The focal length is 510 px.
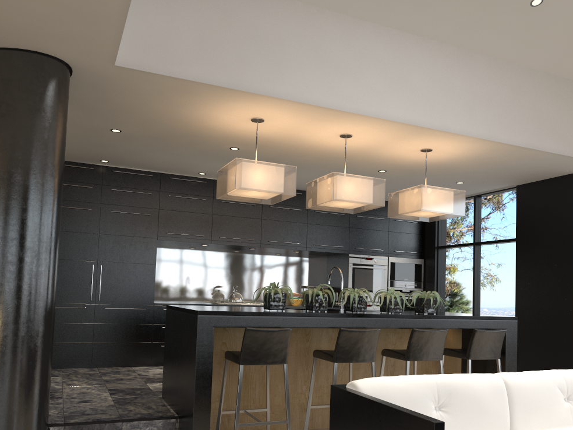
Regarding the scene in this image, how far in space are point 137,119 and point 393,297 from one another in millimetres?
2812

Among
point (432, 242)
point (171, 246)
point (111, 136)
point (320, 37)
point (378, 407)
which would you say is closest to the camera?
point (378, 407)

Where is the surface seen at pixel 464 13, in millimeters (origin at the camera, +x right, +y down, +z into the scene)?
(1524, -1709, 4576)

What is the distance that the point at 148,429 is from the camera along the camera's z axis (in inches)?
149

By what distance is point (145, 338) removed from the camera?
6412 mm

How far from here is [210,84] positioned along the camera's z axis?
3.91 metres

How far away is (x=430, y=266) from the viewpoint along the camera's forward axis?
8.21m

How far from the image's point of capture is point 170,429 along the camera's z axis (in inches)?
152

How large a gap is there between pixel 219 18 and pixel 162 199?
3.22 meters

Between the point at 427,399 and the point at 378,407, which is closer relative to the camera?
the point at 378,407

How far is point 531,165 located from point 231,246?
3889 mm

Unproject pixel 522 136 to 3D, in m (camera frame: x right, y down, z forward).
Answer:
(2.32, -0.77, 5.17)

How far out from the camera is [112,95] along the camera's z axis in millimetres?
4181

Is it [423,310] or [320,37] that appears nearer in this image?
[320,37]

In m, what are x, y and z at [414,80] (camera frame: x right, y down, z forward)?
(1.13, -1.18, 4.70)

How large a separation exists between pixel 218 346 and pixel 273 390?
0.65 metres

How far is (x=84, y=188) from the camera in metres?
6.36

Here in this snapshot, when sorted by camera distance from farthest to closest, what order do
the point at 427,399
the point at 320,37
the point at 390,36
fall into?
the point at 390,36, the point at 320,37, the point at 427,399

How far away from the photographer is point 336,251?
770cm

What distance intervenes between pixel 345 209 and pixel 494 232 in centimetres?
308

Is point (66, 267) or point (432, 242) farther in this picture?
point (432, 242)

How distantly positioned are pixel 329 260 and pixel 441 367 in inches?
158

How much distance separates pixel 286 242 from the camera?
24.2 feet
